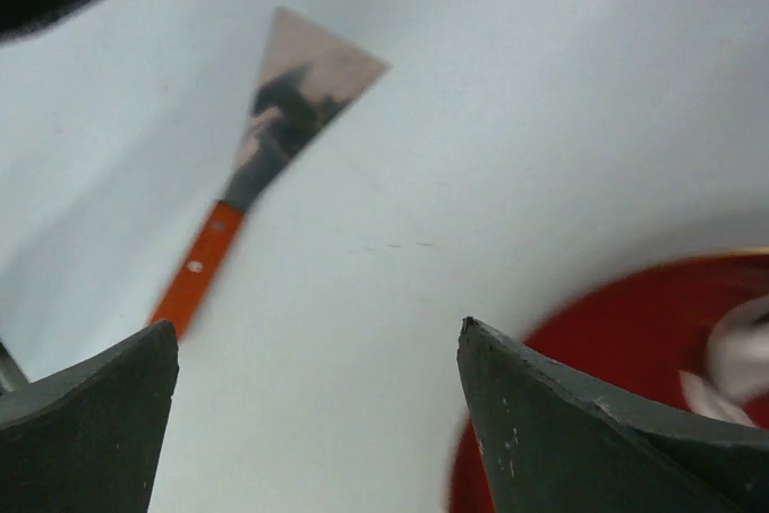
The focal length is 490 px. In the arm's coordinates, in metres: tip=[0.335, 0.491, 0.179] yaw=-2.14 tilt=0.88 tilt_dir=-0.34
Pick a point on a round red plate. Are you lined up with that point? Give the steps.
Round red plate: at (627, 334)
Going straight down, the gripper lands at: (389, 293)
Offset right in the image ~ 0.133 m
Offset up in the image ~ -0.021 m
Image right, in the arm's axes = (cos(yaw), sin(yaw)) = (cos(-2.14), sin(-2.14)) = (-0.539, -0.842)
Image up, in the arm's axes = (-sin(yaw), cos(yaw)) = (0.842, -0.539)
Move = offset right * image right + offset up * image up = 0.133 * (-0.539, -0.842) + (-0.021) * (0.842, -0.539) = (-0.089, -0.101) m
Goal = tip + move = (0.335, 0.491) + (-0.089, -0.101) = (0.246, 0.390) m
Length of the move = sqrt((-0.089)**2 + (-0.101)**2) = 0.135 m
Lined up (within 0.02 m)? 0.135 >= 0.02, so no
